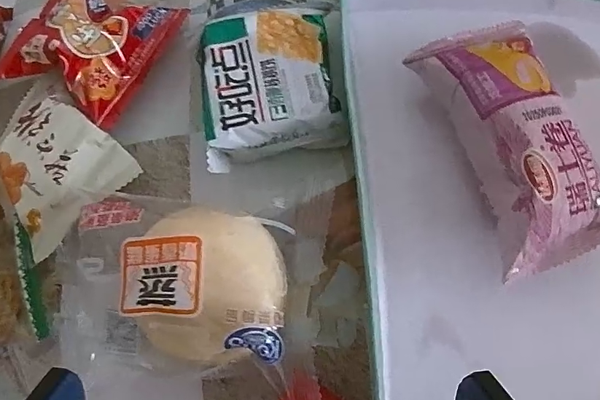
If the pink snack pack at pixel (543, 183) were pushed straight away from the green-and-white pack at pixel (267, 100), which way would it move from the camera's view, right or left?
right
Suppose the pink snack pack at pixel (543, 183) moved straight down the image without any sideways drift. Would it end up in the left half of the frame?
no
